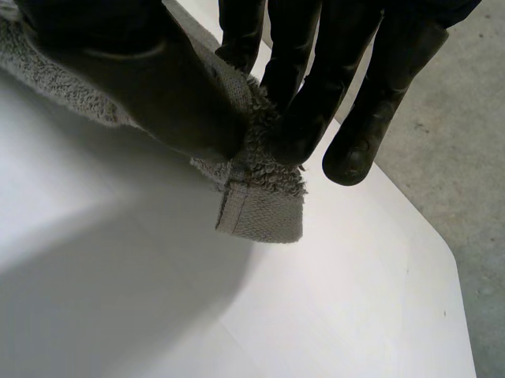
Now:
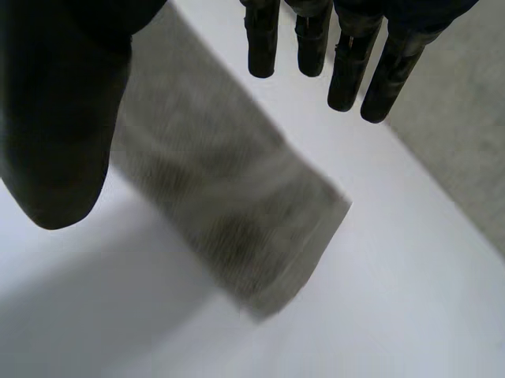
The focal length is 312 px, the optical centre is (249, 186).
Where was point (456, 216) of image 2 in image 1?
[397, 196]
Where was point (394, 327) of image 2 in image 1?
[339, 297]
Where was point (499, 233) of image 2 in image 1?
[435, 211]
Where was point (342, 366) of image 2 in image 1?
[279, 339]
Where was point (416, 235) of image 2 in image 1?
[359, 209]
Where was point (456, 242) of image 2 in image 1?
[398, 218]
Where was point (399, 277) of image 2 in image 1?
[343, 247]
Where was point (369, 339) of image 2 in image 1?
[311, 309]
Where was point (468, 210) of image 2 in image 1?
[407, 190]
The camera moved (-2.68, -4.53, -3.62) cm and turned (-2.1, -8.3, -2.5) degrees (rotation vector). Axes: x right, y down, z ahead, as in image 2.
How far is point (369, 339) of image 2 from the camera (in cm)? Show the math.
In image 1: (311, 309)
Lens distortion: small
Without the rotation = (311, 309) rotated by (2.1, 8.3, 2.5) degrees = (353, 304)
Shift in y = 304 - 339 = -35 px
Pixels from centre = 304 - 186 = 118 px
Depth = (focal length * move down - pixels from centre * move ahead) / shift = (312 * (-4.53) - 118 * (-3.62)) / (-35) = (-1413.36 - (-427.16)) / (-35) = -986.2 / (-35) = 28.2 cm
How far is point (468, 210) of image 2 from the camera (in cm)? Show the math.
In image 1: (407, 190)
Lens distortion: small
Without the rotation = (407, 190) rotated by (2.1, 8.3, 2.5) degrees = (469, 187)
Shift in y = 187 - 210 = -23 px
Pixels from centre = 187 - 186 = 1 px
Depth = (focal length * move down - pixels from centre * move ahead) / shift = (312 * (-4.53) - 1 * (-3.62)) / (-23) = (-1413.36 - (-3.62)) / (-23) = -1409.74 / (-23) = 61.3 cm
